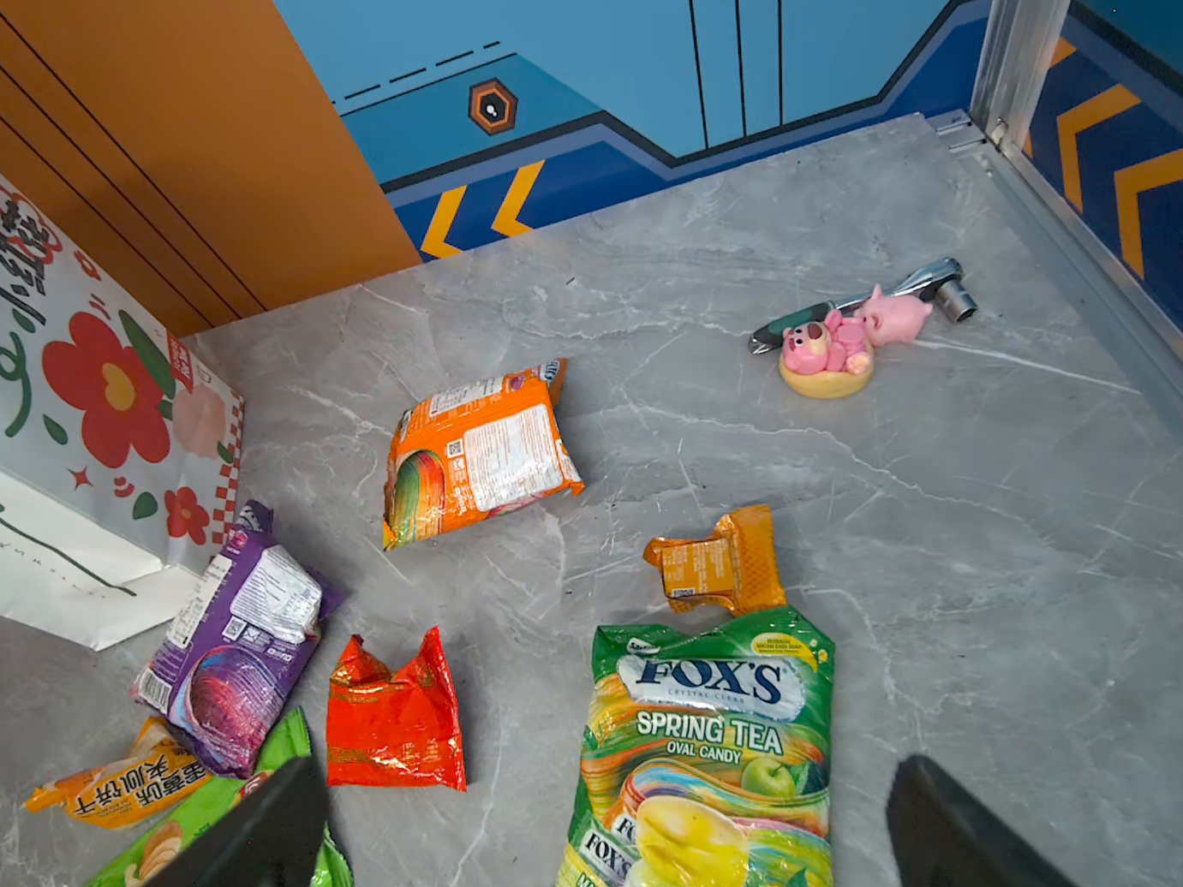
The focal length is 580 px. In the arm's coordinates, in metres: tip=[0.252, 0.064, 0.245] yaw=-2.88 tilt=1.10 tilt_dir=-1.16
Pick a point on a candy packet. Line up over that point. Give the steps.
Candy packet: at (699, 805)
Spot straight below the gripper: (723, 848)
Error right in the picture ~ -0.009 m
Error up in the picture ~ 0.016 m
Picture right, in the arm's axes = (cos(yaw), sin(yaw)) = (cos(-2.88), sin(-2.88)) = (-0.966, -0.259)
Picture up, in the arm's axes = (-sin(yaw), cos(yaw)) = (0.259, -0.966)
Move = error right * picture right + error up * picture up = -0.009 * (-0.966, -0.259) + 0.016 * (0.259, -0.966) = (0.013, -0.013) m
Target = tip + move = (0.252, 0.064) + (0.013, -0.013) = (0.265, 0.051) m
Distance to move = sqrt(0.013**2 + (-0.013)**2) = 0.018 m
Already lined up (within 0.02 m)? 0.018 < 0.02, so yes
